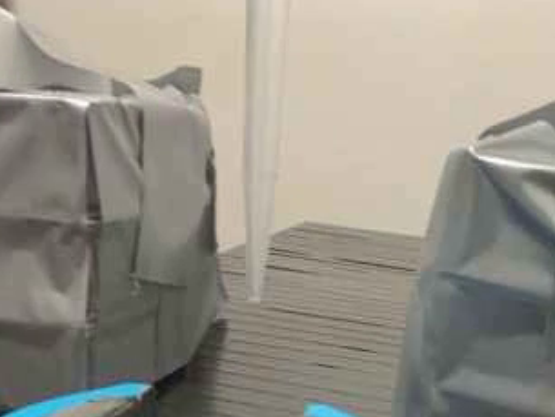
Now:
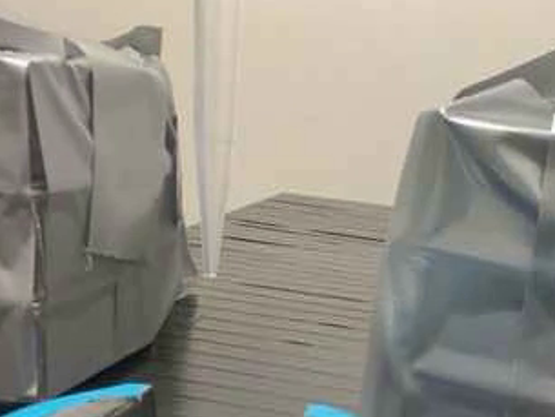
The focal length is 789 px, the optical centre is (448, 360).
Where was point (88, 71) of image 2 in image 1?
[139, 110]
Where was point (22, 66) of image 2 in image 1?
[83, 106]
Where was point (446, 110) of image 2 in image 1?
[475, 148]
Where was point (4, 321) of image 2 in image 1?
[58, 341]
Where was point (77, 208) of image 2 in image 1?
[126, 237]
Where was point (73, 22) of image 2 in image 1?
[107, 58]
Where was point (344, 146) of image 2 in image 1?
[366, 177]
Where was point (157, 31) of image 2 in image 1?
[198, 71]
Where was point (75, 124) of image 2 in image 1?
[127, 159]
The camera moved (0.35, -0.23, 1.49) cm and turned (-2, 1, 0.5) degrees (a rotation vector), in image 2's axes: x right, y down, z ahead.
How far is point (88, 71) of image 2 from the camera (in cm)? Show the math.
Same point in image 1: (139, 110)
Lens distortion: too large to triangulate
Depth ≈ 27.2 cm
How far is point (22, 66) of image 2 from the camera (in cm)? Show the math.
Same point in image 1: (83, 106)
Lens distortion: too large to triangulate
Depth ≈ 23.9 cm
